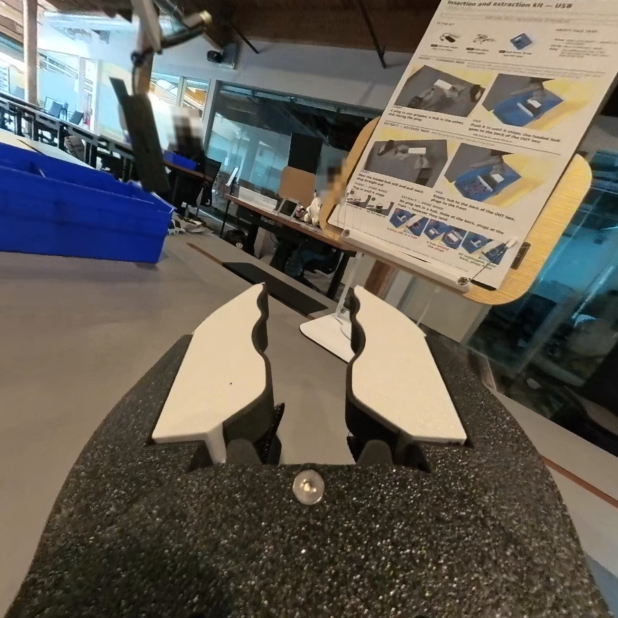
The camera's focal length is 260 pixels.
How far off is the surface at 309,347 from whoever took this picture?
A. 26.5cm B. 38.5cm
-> B. 38.5cm
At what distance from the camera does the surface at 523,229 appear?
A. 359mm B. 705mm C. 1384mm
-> A. 359mm
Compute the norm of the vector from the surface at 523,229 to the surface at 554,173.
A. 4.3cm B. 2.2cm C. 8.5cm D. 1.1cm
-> C. 8.5cm
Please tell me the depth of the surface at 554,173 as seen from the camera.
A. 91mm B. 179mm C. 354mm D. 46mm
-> C. 354mm
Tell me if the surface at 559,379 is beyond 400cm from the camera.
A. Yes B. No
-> B. No
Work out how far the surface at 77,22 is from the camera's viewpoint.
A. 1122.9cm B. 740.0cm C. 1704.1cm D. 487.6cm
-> D. 487.6cm
